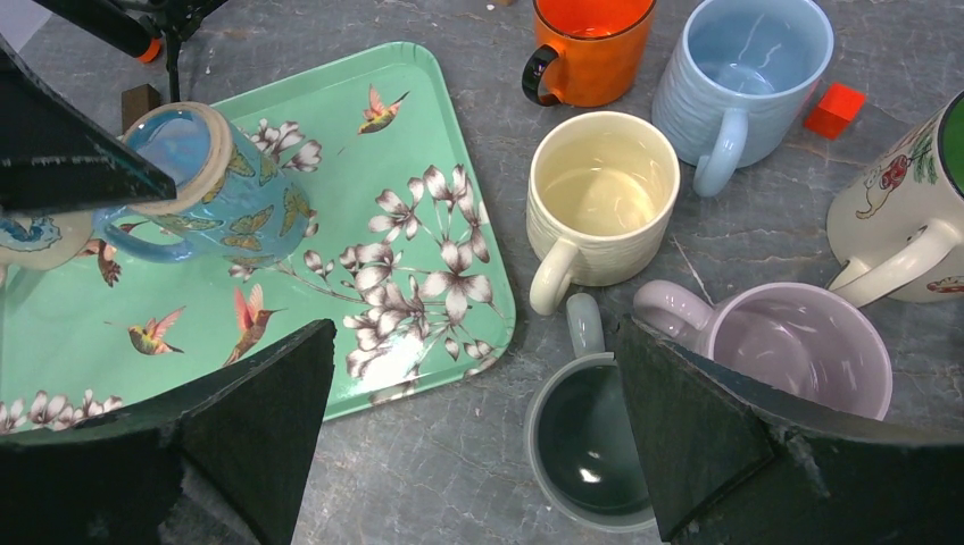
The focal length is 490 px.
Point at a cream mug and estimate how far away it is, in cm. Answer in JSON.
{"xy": [604, 175], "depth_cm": 38.2}
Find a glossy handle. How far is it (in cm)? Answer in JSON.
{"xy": [717, 164], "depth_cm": 31.4}
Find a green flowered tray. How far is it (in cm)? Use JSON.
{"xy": [392, 269], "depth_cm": 39.0}
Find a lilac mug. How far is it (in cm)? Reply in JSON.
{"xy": [784, 332], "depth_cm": 33.4}
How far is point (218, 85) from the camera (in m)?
0.479
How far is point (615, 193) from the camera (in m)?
0.379
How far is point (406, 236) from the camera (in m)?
0.397
